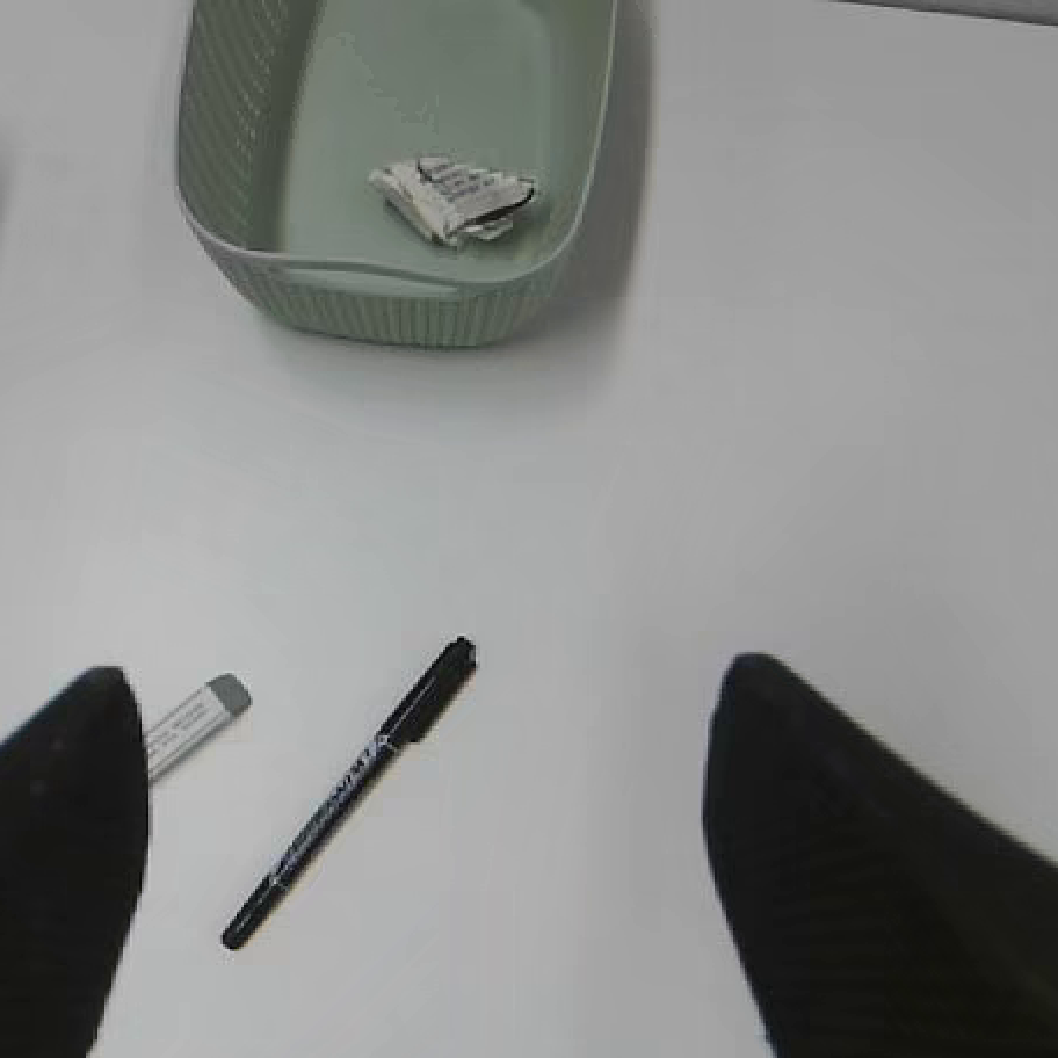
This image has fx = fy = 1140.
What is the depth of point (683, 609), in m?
0.445
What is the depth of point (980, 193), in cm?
49.1
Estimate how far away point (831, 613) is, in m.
0.445
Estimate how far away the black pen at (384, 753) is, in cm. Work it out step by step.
Physical size ≈ 13.9 cm
Endpoints: (229, 948), (472, 644)
Size in pixels = sqrt((472 - 229)^2 + (948 - 644)^2) = 389 px
Depth = focal length * physical size / size in pixels = 1140 * 13.9 / 389 = 40.7 cm
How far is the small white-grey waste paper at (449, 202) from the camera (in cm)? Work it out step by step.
Physical size ≈ 6.3 cm
Endpoints: (368, 182), (512, 218)
Size in pixels = sqrt((512 - 368)^2 + (218 - 182)^2) = 148 px
Depth = focal length * physical size / size in pixels = 1140 * 6.3 / 148 = 48.5 cm
